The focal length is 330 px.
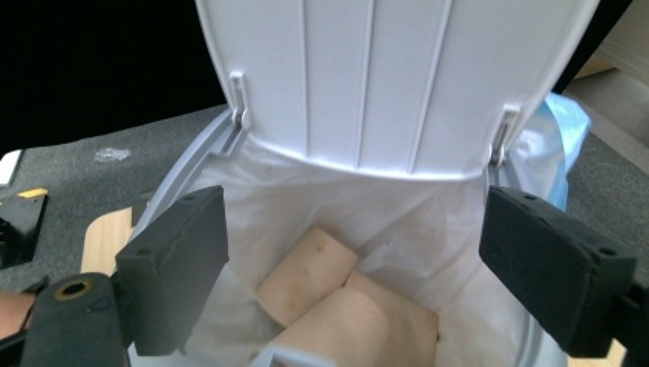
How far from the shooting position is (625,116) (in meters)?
1.462

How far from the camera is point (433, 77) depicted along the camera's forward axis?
0.525 ft

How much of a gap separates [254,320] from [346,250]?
0.319 feet

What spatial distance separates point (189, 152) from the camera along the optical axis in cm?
18.6

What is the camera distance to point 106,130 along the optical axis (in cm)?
131.7

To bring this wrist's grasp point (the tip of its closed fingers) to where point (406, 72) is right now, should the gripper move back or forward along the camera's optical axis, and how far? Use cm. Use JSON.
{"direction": "forward", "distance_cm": 5.0}

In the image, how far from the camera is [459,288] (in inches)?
9.45

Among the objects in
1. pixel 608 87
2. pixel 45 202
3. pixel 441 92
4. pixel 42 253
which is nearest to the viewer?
pixel 441 92

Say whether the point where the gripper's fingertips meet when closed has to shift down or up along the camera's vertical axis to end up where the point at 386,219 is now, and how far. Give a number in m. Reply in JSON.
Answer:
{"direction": "down", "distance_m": 0.024}

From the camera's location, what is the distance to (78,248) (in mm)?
1194

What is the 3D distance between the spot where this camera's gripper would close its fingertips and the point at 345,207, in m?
0.172

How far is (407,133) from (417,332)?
0.176 m

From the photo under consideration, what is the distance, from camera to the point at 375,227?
0.292m

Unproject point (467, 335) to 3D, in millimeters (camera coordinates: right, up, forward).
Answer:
(90, -96, 207)

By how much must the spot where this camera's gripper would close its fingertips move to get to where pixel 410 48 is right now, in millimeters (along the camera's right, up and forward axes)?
(32, 69, 42)

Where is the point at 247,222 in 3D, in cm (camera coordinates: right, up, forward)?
(-5.6, -2.9, 24.5)

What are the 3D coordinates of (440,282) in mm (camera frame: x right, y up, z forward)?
(96, -82, 274)

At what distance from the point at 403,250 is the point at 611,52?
1.598 meters

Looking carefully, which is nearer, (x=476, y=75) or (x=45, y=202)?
(x=476, y=75)

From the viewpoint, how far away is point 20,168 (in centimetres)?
144.9

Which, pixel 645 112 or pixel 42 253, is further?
pixel 645 112

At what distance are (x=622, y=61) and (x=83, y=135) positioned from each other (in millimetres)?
2136

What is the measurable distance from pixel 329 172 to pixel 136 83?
48.19 inches

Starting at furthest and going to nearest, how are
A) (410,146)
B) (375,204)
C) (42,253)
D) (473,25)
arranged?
(42,253) > (375,204) > (410,146) > (473,25)

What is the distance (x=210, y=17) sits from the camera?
6.48 inches

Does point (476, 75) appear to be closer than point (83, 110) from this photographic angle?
Yes

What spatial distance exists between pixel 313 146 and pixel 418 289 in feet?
0.569
